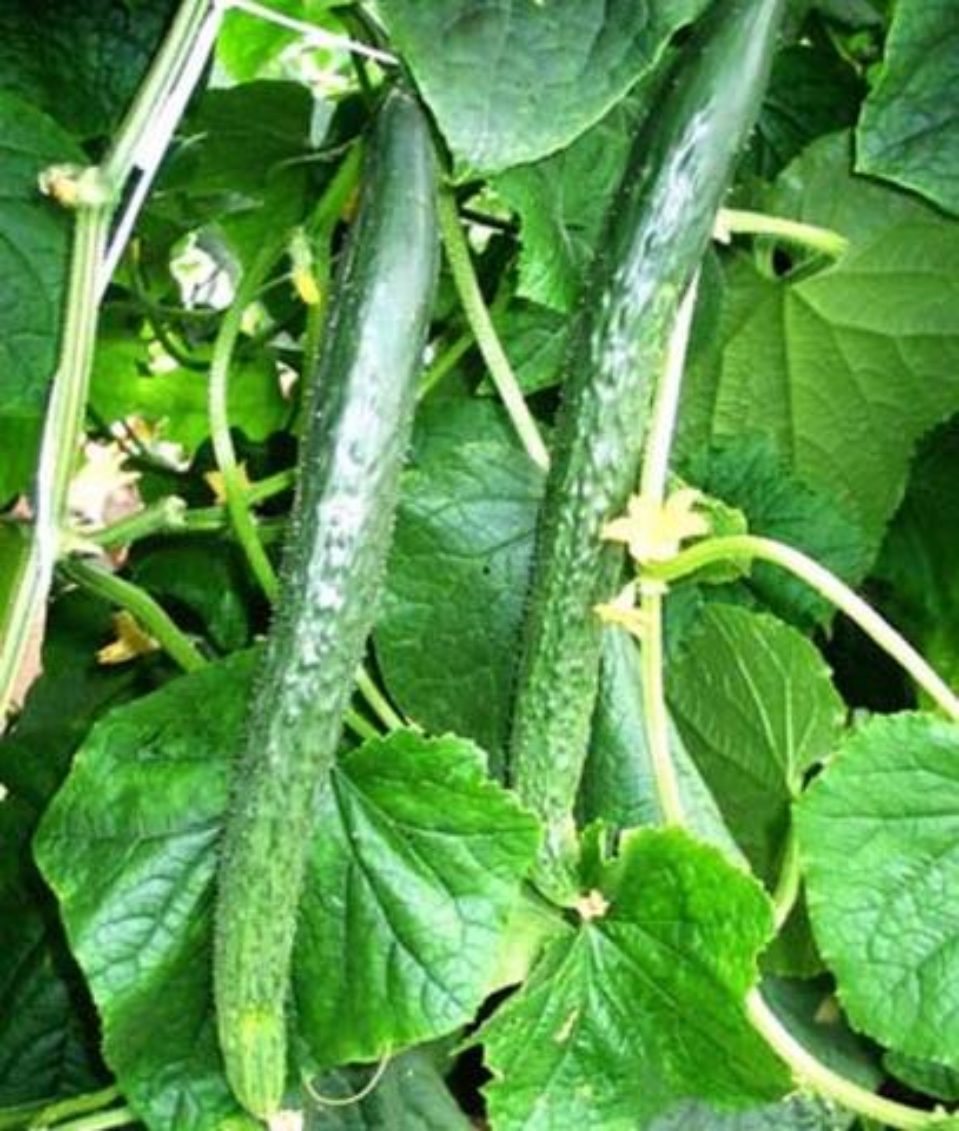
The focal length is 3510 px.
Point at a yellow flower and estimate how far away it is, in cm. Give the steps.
Position in the image: (658, 526)
Endpoints: (609, 540), (700, 514)
Size in pixels = √((700 - 609)² + (540 - 514)²) = 95 px
True size ≈ 3.1 cm
Depth = focal length · true size / size in pixels = 3510 · 3.1 / 95 = 114.5 cm
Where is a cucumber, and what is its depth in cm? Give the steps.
Position in the image: (321, 587)
Endpoints: (236, 1096), (413, 107)
Size in pixels = √((413 - 236)² + (1096 - 107)²) = 1005 px
True size ≈ 31.9 cm
Depth = focal length · true size / size in pixels = 3510 · 31.9 / 1005 = 111.4 cm
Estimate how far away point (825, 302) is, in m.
1.396
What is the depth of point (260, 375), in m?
1.684
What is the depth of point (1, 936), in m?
1.412
